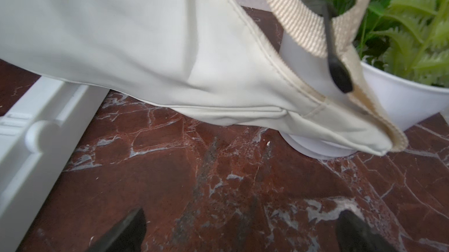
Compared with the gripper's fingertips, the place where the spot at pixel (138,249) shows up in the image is lower.
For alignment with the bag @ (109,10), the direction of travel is left.
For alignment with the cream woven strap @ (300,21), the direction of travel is right.
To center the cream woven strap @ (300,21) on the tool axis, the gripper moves 23mm to the right and 82mm up.
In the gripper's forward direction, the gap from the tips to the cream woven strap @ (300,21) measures 18mm.
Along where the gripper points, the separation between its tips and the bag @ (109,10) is 58mm.
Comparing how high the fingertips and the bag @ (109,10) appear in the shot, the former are lower.
